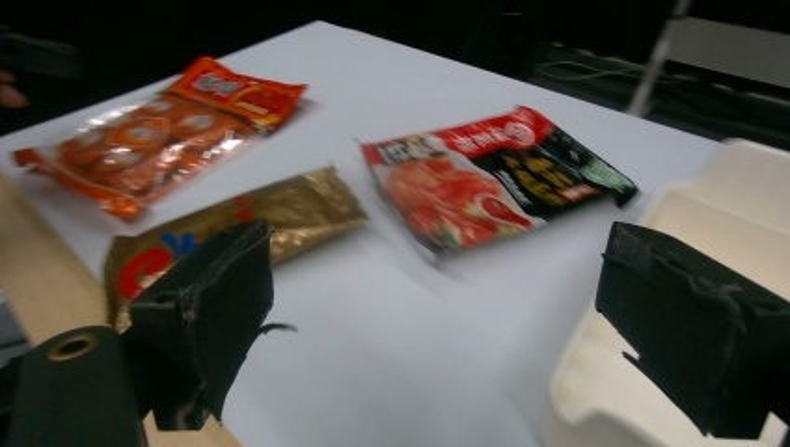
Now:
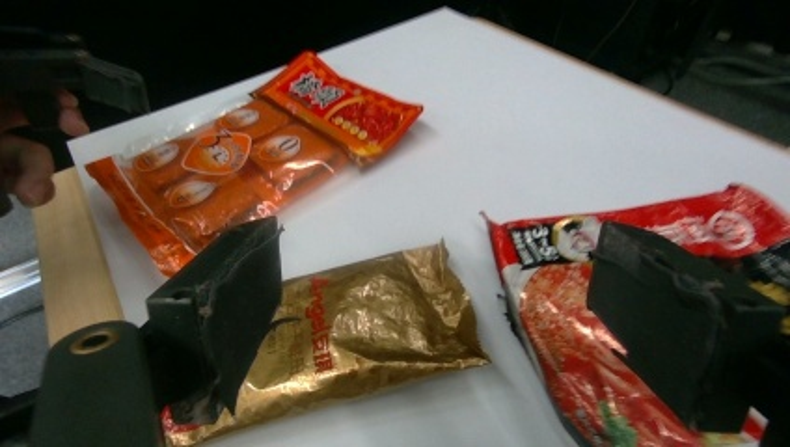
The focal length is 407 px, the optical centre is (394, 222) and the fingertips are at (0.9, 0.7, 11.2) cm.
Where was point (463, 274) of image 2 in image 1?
[347, 180]
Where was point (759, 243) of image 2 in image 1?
[536, 138]
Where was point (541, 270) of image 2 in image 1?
[399, 166]
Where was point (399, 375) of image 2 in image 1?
[307, 235]
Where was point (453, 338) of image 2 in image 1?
[344, 215]
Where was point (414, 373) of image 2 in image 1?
[317, 233]
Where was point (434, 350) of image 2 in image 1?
[331, 221]
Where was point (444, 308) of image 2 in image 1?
[337, 204]
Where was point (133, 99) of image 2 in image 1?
[68, 66]
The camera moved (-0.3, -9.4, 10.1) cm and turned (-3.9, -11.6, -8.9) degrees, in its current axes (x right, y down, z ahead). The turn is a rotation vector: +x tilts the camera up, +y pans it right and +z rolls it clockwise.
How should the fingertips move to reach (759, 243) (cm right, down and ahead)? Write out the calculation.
Same point in image 1: (536, 138)
Lens distortion: small
With the camera's turn undone = (536, 138) rotated by (3.9, 11.6, 8.9) degrees = (655, 131)
Parallax in y = 131 − 243 = -112 px
Pixels from centre = 131 − 222 = -91 px
Depth = (focal length × move down − pixels from centre × move ahead) / parallax = (407 × (-9.4) − (-91) × 10.1) / (-112) = (-3825.8 − (-919.1)) / (-112) = -2906.7 / (-112) = 26.0 cm
Right of the camera ≈ 23.6 cm
Down from the camera ≈ 1.3 cm
From the fingertips = (right, down, depth) − fingertips = (23.6, 1.3, 26.0) − (0.9, 0.7, 11.2) = (22.7, 0.6, 14.8) cm
Between the fingers? no
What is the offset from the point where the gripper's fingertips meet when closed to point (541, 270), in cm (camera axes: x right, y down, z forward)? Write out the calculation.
Same point in image 1: (399, 166)
Lens distortion: small
With the camera's turn undone = (399, 166) rotated by (3.9, 11.6, 8.9) degrees = (494, 144)
Parallax in y = 144 − 270 = -126 px
Pixels from centre = 144 − 222 = -78 px
Depth = (focal length × move down − pixels from centre × move ahead) / parallax = (407 × (-9.4) − (-78) × 10.1) / (-126) = (-3825.8 − (-787.8)) / (-126) = -3038 / (-126) = 24.1 cm
Right of the camera = (x − centre x) × depth / focal length = (541 − 394) × 24.1 / 407 = 8.7 cm
Down from the camera = (y − centre y) × depth / focal length = (270 − 222) × 24.1 / 407 = 2.8 cm
From the fingertips = (right, down, depth) − fingertips = (8.7, 2.8, 24.1) − (0.9, 0.7, 11.2) = (7.8, 2.1, 12.9) cm
Between the fingers? no
